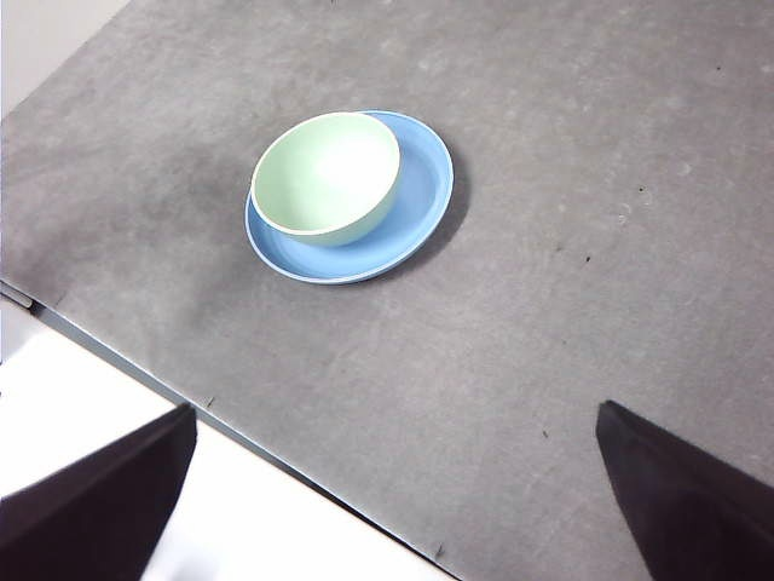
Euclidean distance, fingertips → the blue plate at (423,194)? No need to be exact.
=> 0.40 m.
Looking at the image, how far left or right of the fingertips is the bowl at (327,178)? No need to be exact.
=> Left: 0.07 m.
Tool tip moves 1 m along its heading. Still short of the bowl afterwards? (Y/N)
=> N.
